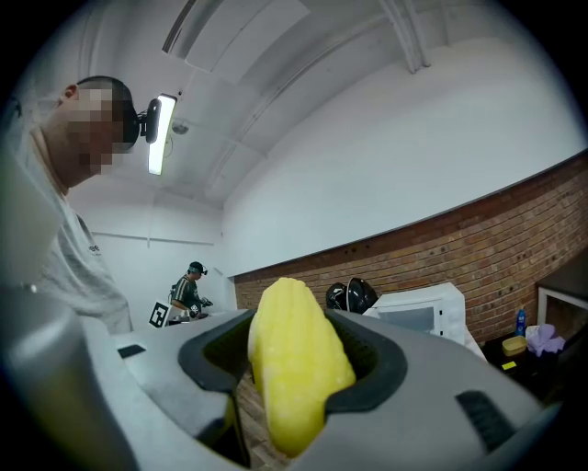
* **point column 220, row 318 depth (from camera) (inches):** 3.3
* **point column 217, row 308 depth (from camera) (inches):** 85.1
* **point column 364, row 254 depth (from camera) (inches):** 40.4
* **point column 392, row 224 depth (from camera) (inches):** 31.3
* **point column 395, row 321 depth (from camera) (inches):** 27.7
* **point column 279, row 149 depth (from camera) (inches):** 65.6
